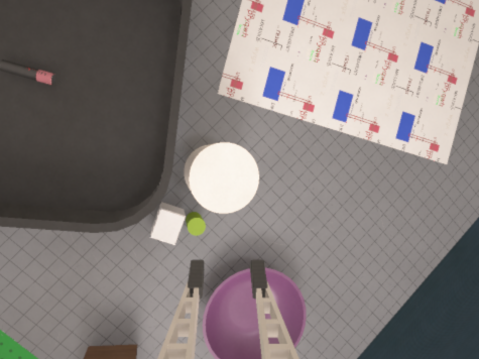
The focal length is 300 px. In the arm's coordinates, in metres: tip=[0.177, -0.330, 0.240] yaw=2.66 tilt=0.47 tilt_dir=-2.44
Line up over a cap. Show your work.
Cap: pixel (195, 223)
Going straight down, the gripper lands at: (197, 209)
Error right in the image ≈ -0.005 m
Error up in the image ≈ -0.007 m
Image right, in the arm's axes = (cos(yaw), sin(yaw)) = (cos(2.66), sin(2.66)) = (-0.886, 0.463)
Image up, in the arm's axes = (-sin(yaw), cos(yaw)) = (-0.463, -0.886)
Move = error right * image right + error up * image up = -0.005 * (-0.886, 0.463) + (-0.007) * (-0.463, -0.886) = (0.008, 0.004) m
Target = tip + move = (0.177, -0.330) + (0.008, 0.004) = (0.185, -0.326) m
Distance to move = sqrt(0.008^2 + 0.004^2) = 0.009 m
Lined up already (within 0.02 m)? 0.009 < 0.02, so yes
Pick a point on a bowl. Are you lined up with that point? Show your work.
Bowl: pixel (240, 320)
Going straight down, the gripper lands at: (197, 209)
Error right in the image ≈ 0.046 m
Error up in the image ≈ -0.123 m
Image right, in the arm's axes = (cos(yaw), sin(yaw)) = (cos(2.66), sin(2.66)) = (-0.886, 0.463)
Image up, in the arm's axes = (-sin(yaw), cos(yaw)) = (-0.463, -0.886)
Move = error right * image right + error up * image up = 0.046 * (-0.886, 0.463) + (-0.123) * (-0.463, -0.886) = (0.016, 0.130) m
Target = tip + move = (0.177, -0.330) + (0.016, 0.130) = (0.193, -0.200) m
Distance to move = sqrt(0.016^2 + 0.130^2) = 0.131 m
Lined up (within 0.02 m)? 0.131 >= 0.02, so no
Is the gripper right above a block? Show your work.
Block: pixel (167, 223)
Going straight down, the gripper lands at: (197, 209)
Error right in the image ≈ -0.031 m
Error up in the image ≈ -0.005 m
Image right, in the arm's axes = (cos(yaw), sin(yaw)) = (cos(2.66), sin(2.66)) = (-0.886, 0.463)
Image up, in the arm's axes = (-sin(yaw), cos(yaw)) = (-0.463, -0.886)
Move = error right * image right + error up * image up = -0.031 * (-0.886, 0.463) + (-0.005) * (-0.463, -0.886) = (0.030, -0.010) m
Target = tip + move = (0.177, -0.330) + (0.030, -0.010) = (0.207, -0.340) m
Distance to move = sqrt(0.030^2 + (-0.010)^2) = 0.032 m
Lined up (within 0.02 m)? 0.032 >= 0.02, so no
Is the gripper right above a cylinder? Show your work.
Cylinder: pixel (222, 176)
Going straight down, the gripper lands at: (197, 209)
Error right in the image ≈ 0.013 m
Error up in the image ≈ 0.040 m
Image right, in the arm's axes = (cos(yaw), sin(yaw)) = (cos(2.66), sin(2.66)) = (-0.886, 0.463)
Image up, in the arm's axes = (-sin(yaw), cos(yaw)) = (-0.463, -0.886)
Move = error right * image right + error up * image up = 0.013 * (-0.886, 0.463) + 0.040 * (-0.463, -0.886) = (-0.030, -0.029) m
Target = tip + move = (0.177, -0.330) + (-0.030, -0.029) = (0.147, -0.359) m
Distance to move = sqrt((-0.030)^2 + (-0.029)^2) = 0.042 m
Lined up (within 0.02 m)? 0.042 >= 0.02, so no
